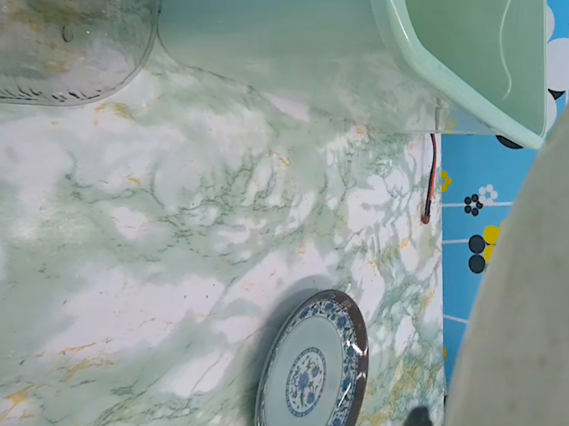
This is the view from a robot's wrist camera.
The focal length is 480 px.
the point at column 195, row 157 depth (from camera) (centimetres): 39.2
depth reading for the point at column 295, row 36 (centimetres): 28.6
the point at column 151, row 173 z-depth (centimetres): 36.8
sensor-to-point at column 284, row 107 distance (centimetres): 46.1
the point at column 124, row 45 depth value (centimetres): 34.9
lens-to-point at column 493, row 117 distance (centimetres): 34.4
the point at column 151, row 173 ↔ the point at column 295, row 36 distance (centimetres): 13.9
